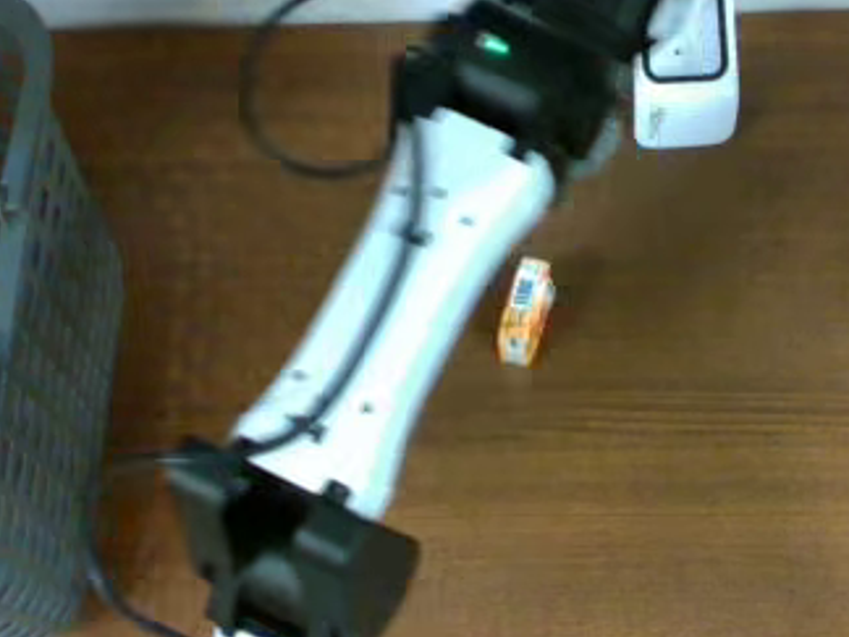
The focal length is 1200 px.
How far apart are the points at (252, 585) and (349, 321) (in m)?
0.139
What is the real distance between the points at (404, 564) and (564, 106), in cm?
22.0
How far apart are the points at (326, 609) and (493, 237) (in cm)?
18.1
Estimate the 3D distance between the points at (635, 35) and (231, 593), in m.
0.342
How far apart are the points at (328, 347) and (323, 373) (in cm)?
1.2
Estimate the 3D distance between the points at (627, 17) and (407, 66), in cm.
15.4
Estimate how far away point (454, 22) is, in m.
0.557
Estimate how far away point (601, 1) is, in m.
0.591
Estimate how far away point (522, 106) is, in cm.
53.0
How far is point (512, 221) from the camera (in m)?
0.535
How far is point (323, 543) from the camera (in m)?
0.491
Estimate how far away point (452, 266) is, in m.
0.518
